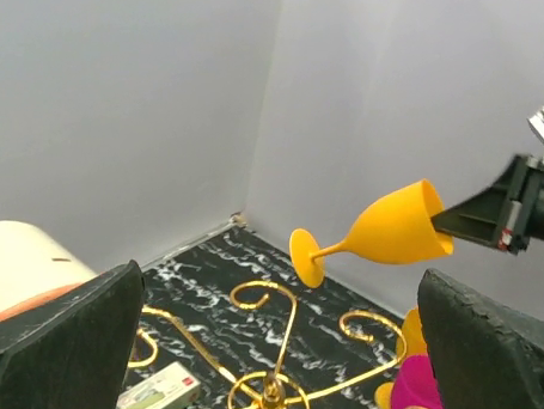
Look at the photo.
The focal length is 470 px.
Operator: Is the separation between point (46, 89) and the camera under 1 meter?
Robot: yes
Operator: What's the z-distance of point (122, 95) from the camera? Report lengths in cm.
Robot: approximately 75.3 centimeters
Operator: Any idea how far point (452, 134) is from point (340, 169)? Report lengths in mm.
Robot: approximately 241 millimeters
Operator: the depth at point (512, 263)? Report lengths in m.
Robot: approximately 0.809 meters
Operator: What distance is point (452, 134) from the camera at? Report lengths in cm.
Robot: approximately 79.6 centimeters
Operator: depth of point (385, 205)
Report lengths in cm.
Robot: approximately 49.4 centimeters
